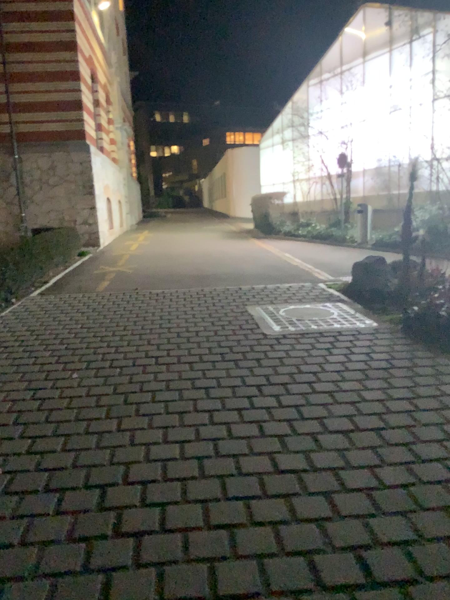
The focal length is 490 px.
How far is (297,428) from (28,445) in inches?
64.3

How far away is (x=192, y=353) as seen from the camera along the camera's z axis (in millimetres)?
4523

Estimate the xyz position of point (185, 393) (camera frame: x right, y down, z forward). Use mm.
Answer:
(-287, 742, 3633)

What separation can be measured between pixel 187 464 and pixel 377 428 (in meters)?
1.20

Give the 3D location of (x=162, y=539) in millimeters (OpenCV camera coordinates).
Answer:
(-265, 1044, 2088)

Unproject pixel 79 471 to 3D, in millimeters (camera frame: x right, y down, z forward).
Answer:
(-773, 952, 2633)

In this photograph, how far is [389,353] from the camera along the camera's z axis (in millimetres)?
4402

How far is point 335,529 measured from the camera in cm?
213

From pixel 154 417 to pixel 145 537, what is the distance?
1177 millimetres

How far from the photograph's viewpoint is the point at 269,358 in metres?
4.35

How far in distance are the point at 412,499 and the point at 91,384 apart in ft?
8.11

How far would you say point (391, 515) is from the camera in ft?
7.28

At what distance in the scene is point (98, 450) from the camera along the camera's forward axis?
285 centimetres

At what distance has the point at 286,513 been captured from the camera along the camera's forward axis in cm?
225

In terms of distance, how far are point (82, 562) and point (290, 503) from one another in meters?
0.95

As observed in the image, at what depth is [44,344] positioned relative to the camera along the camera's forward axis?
4.90m

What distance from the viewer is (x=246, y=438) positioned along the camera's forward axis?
2957 mm
